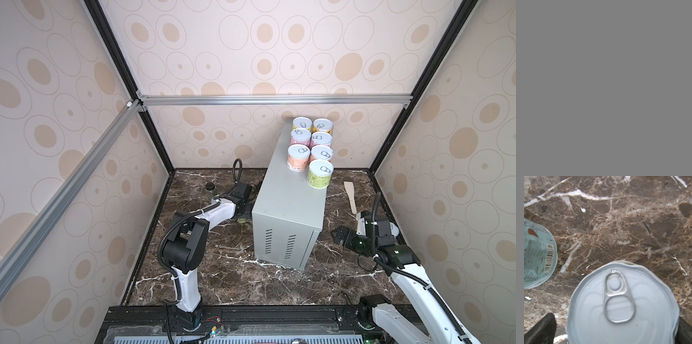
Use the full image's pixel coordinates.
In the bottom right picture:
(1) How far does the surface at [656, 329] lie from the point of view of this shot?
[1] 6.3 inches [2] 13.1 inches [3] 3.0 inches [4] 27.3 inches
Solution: [3] 3.0 inches
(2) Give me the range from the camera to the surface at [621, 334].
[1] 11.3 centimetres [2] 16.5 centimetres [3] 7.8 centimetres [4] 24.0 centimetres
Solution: [3] 7.8 centimetres
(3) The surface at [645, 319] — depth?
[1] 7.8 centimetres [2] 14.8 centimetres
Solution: [1] 7.8 centimetres
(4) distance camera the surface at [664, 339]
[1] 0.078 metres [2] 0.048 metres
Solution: [1] 0.078 metres
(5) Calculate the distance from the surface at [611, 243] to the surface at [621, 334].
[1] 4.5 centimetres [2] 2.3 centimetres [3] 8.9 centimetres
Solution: [3] 8.9 centimetres
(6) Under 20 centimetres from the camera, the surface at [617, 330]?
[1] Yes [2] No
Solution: [1] Yes
